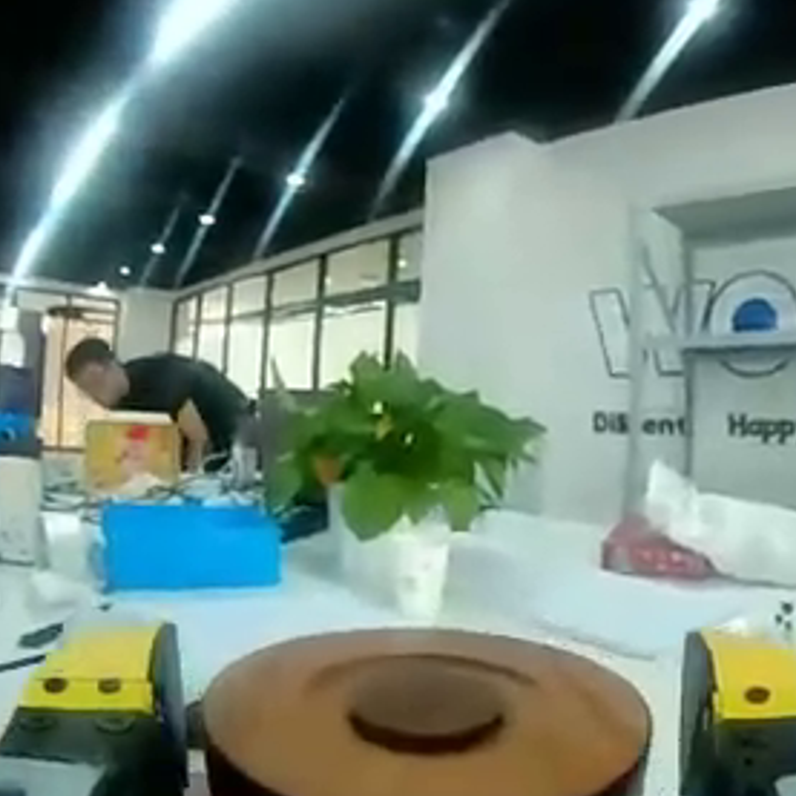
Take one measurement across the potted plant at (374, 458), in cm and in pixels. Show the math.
True size ≈ 27.5 cm
Endpoints: (302, 414), (473, 519)
Size in the image = √((473 - 302)² + (519 - 414)²) = 201 px
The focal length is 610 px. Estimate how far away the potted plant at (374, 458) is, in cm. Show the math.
Depth = focal length × true size / size in the image = 610 × 27.5 / 201 = 83.5 cm
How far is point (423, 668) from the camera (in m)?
0.095
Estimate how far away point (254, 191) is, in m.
4.779
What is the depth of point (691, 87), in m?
2.881
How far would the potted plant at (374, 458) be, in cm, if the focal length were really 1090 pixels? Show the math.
Depth = focal length × true size / size in the image = 1090 × 27.5 / 201 = 149.1 cm
